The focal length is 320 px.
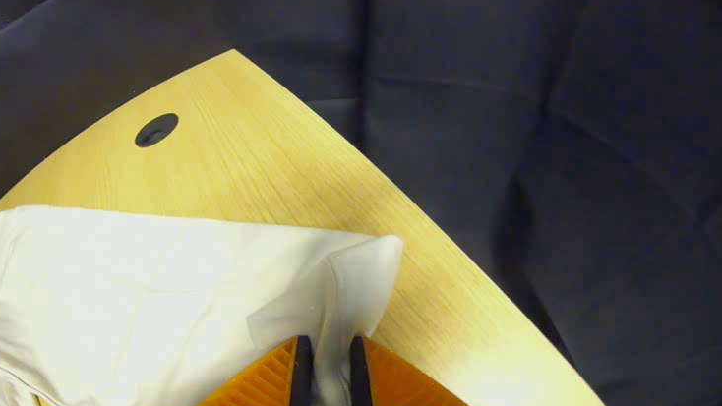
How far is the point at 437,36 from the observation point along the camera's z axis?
350 millimetres

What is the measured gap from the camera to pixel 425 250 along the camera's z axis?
18.3 centimetres

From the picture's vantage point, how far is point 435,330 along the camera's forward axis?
0.505ft

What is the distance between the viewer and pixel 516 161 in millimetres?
477

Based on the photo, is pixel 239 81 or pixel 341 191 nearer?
pixel 341 191

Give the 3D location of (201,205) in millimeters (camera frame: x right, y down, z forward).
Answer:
(-118, 2, 213)

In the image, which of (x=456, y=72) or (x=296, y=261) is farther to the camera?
(x=456, y=72)

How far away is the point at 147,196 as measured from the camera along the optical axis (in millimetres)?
224

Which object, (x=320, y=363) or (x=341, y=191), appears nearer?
(x=320, y=363)

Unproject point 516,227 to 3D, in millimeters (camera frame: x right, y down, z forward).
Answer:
(299, 50, 550)

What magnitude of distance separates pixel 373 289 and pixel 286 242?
0.205 ft

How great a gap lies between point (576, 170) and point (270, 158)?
42.7 cm

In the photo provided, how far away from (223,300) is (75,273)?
14.5 centimetres

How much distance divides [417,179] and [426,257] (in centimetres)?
39.3

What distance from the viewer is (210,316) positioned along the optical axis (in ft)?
0.505

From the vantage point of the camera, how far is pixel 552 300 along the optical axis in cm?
49.4

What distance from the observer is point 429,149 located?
508 mm

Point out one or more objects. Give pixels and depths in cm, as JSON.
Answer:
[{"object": "sleeve", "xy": [130, 301], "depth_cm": 15.7}]
